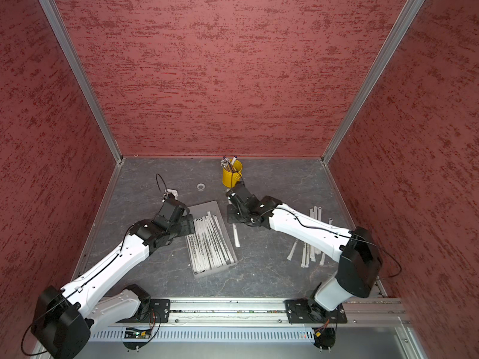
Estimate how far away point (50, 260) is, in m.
0.751
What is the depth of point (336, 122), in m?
1.086
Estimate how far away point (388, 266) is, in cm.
83.1
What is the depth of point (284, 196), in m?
1.075
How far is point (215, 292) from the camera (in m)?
0.799
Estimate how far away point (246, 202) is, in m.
0.643
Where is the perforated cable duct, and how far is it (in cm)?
(113, 336), 71.4 cm
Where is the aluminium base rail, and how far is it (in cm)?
(362, 311), 77.3 cm
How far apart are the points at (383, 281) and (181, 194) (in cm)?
92.0
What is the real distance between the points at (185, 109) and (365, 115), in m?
0.809
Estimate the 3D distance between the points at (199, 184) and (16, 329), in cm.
80.2
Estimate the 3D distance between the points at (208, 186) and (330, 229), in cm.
69.5
